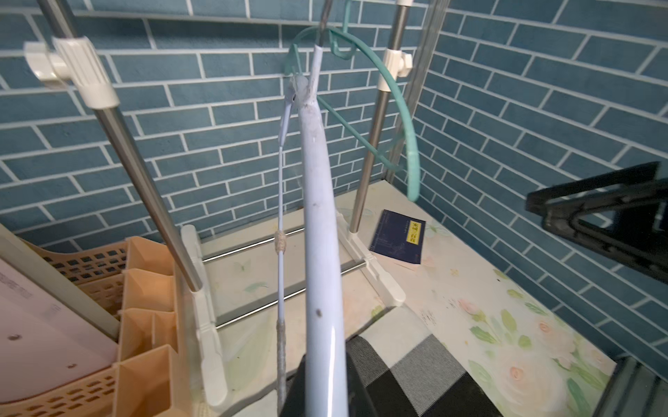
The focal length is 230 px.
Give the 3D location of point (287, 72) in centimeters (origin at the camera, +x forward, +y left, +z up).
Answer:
(49.6, 8.3, 30.0)

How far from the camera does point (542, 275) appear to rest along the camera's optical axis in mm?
588

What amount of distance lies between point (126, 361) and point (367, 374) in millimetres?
366

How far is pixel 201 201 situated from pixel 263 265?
0.666ft

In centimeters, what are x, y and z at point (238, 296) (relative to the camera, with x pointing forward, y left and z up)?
(50.2, 18.8, -14.7)

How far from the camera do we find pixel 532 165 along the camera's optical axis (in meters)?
0.536

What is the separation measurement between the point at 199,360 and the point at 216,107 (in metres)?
0.439

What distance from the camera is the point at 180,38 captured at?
365 mm

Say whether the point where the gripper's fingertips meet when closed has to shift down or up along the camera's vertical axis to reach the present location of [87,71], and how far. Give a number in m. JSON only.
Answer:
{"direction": "up", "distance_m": 0.176}

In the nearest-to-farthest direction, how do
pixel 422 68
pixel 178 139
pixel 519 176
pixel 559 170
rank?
pixel 178 139 < pixel 559 170 < pixel 519 176 < pixel 422 68

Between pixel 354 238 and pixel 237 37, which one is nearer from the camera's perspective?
pixel 237 37

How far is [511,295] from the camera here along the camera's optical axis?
581 millimetres

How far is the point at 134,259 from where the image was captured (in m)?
0.444

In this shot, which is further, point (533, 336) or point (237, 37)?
point (533, 336)

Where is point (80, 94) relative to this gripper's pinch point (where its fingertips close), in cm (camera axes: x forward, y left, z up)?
(12.1, 22.8, 16.3)

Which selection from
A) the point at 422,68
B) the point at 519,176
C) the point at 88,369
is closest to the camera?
the point at 88,369

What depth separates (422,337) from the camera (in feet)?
1.517

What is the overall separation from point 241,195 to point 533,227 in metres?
0.736

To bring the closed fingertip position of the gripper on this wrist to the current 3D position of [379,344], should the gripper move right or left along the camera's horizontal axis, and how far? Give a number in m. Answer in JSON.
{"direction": "right", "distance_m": 0.103}

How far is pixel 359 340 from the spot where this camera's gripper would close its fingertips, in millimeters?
391

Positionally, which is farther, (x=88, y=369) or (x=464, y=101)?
(x=464, y=101)

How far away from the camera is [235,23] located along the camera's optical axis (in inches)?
15.60

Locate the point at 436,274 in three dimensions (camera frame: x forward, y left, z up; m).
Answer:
(0.600, -0.284, -0.123)

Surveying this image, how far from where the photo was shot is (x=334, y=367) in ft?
0.176

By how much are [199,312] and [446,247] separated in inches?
24.82

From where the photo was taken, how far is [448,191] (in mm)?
735

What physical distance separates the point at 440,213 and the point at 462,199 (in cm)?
8.8
